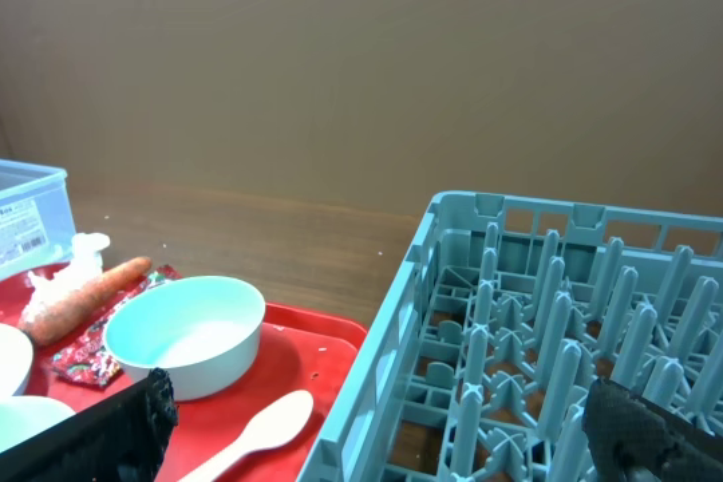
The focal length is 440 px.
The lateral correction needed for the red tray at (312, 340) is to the left.
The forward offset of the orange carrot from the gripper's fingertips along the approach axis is 24 centimeters.
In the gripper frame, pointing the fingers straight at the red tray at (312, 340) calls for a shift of 6 centimeters to the left and 17 centimeters down.
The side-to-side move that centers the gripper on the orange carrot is 27 centimeters to the left.
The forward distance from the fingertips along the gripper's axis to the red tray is 24 centimeters.
